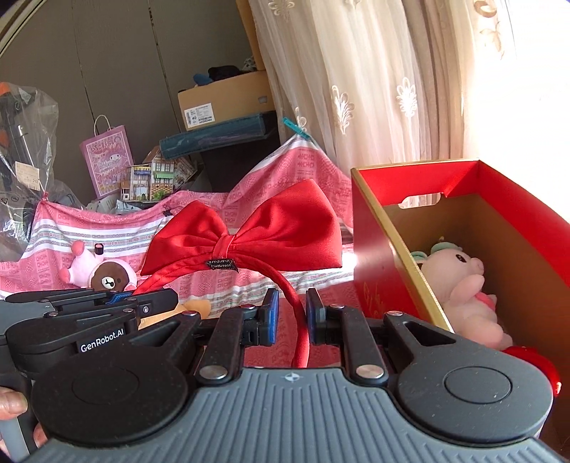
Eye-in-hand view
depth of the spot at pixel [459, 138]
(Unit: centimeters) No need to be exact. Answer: 58
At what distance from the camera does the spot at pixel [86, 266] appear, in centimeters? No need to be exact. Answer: 51
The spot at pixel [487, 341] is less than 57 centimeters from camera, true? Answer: yes
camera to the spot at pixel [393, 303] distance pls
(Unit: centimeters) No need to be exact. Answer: 28
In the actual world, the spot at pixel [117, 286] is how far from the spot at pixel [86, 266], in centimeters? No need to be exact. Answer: 11
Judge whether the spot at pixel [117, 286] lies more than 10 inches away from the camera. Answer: yes
